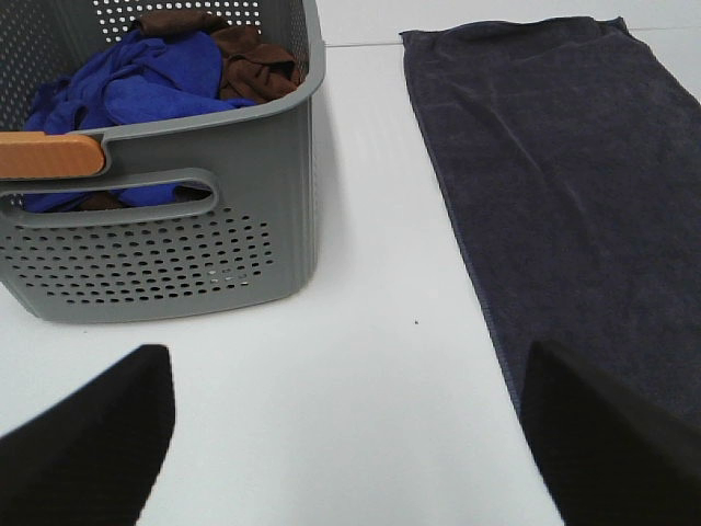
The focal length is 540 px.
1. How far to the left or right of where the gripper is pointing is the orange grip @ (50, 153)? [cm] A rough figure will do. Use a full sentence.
The left/right gap between the gripper fingers and the orange grip @ (50, 153) measures 14 centimeters left.
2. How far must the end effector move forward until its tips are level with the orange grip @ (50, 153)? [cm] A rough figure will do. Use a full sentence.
The forward offset of the orange grip @ (50, 153) from the gripper's fingertips along the gripper's axis is 17 centimeters.
